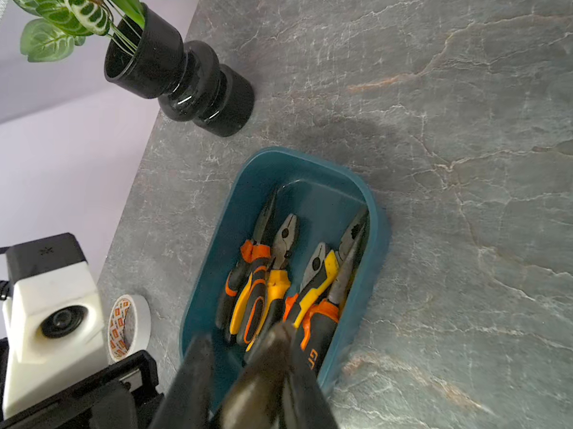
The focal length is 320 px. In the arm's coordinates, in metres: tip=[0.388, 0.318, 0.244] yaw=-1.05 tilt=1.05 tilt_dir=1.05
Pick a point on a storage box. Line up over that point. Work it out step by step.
Storage box: at (275, 171)
Where the gripper would land: (436, 331)
Error right in the image ≈ -0.120 m
Error up in the image ≈ 0.146 m
Image right, in the arm's axes = (cos(yaw), sin(yaw)) = (cos(-1.05), sin(-1.05)) = (0.498, -0.867)
Image up, in the arm's axes = (-sin(yaw), cos(yaw)) = (0.867, 0.498)
Move = error right × image right + error up × image up = -0.120 × (0.498, -0.867) + 0.146 × (0.867, 0.498) = (0.067, 0.177) m
New position = tip + move = (0.388, 0.318) + (0.067, 0.177) = (0.455, 0.495) m
Length of the move = √(0.067² + 0.177²) = 0.189 m
Already lined up (within 0.02 m)? 0.189 ≥ 0.02, so no
